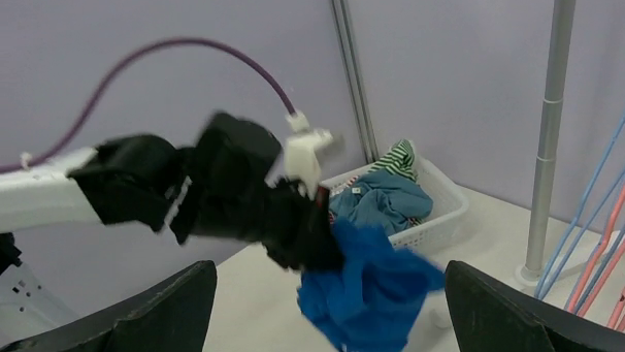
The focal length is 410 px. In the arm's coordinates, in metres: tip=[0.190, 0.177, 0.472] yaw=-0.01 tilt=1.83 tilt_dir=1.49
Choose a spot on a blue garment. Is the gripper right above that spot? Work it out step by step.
Blue garment: pixel (365, 305)
Spot straight below the gripper: below the picture
Gap right in the picture ≈ -0.017 m
Gap up in the picture ≈ 0.195 m
Picture right, in the arm's axes = (cos(yaw), sin(yaw)) = (cos(-0.01), sin(-0.01)) = (1.000, -0.010)
Picture up, in the arm's axes = (-sin(yaw), cos(yaw)) = (0.010, 1.000)
Move = gap right * picture right + gap up * picture up = -0.017 * (1.000, -0.010) + 0.195 * (0.010, 1.000) = (-0.015, 0.195) m
Goal = tip + move = (0.190, 0.177) + (-0.015, 0.195) = (0.175, 0.372) m
Length of the move = sqrt((-0.015)^2 + 0.195^2) = 0.196 m
Lined up (within 0.02 m)? 0.196 >= 0.02, so no
